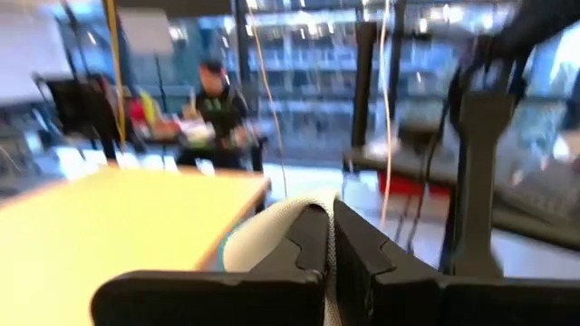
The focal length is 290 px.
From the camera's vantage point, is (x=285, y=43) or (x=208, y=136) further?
(x=285, y=43)

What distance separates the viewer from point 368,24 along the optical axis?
0.841 meters

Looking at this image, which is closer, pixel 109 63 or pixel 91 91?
pixel 91 91

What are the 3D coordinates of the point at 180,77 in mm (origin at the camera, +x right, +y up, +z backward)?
(-1235, 981, -3226)

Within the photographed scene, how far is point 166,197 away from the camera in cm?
91.7

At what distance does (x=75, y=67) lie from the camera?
3324mm

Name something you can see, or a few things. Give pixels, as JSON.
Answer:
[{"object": "cloth", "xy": [282, 222]}]

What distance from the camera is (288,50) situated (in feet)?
9.833

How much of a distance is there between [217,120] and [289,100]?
1.263 m

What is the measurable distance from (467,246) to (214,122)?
1.909 metres

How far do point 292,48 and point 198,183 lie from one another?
236.0cm

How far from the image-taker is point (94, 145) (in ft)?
6.319

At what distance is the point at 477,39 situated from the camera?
39.3 centimetres

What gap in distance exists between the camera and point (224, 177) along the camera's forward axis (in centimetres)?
105.9

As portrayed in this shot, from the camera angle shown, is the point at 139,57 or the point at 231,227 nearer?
the point at 231,227

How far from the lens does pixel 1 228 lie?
770mm

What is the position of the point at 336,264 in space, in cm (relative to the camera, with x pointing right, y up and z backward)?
(1.3, -3.0, -8.8)

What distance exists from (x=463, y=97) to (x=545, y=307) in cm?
44.9
